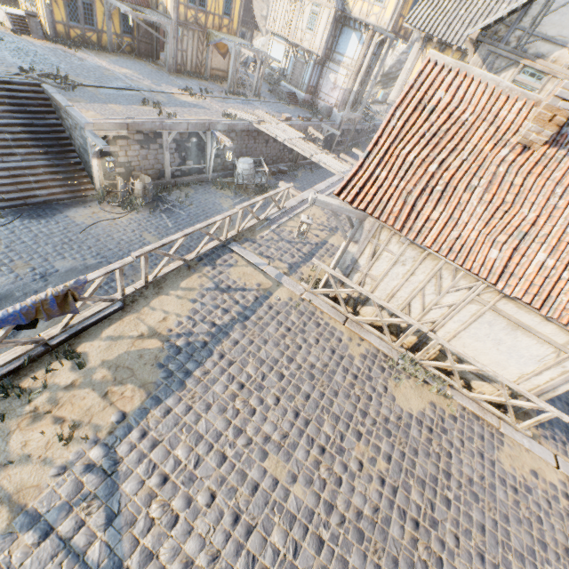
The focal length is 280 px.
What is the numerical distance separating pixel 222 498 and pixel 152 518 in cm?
101

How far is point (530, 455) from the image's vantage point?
22.6ft

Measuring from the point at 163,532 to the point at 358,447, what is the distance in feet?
12.0

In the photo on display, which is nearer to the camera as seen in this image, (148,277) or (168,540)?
(168,540)

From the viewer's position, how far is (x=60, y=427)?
4539 mm

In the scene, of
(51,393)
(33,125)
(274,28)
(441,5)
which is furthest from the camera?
(274,28)

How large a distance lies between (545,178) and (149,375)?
927cm

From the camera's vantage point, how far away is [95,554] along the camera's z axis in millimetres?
3723

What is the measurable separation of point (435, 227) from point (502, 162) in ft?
6.95

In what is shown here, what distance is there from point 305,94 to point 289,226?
70.7ft

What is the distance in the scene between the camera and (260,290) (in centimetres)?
805

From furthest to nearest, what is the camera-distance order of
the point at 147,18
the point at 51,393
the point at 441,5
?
the point at 147,18 > the point at 441,5 > the point at 51,393

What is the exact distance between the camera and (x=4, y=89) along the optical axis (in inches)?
481

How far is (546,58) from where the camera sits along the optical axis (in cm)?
977

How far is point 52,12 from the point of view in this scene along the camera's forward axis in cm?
1714

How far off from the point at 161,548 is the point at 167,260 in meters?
5.34

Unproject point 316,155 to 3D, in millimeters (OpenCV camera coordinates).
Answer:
(1903, -7801, 17156)

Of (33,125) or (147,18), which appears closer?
(33,125)

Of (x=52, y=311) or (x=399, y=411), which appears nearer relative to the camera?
(x=52, y=311)

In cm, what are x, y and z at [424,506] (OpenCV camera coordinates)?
(264, 418, 536)

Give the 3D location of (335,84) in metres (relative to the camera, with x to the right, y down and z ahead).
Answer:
(4.51, -17.69, 25.11)

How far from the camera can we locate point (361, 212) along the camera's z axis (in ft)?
22.2

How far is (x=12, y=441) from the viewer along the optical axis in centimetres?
424
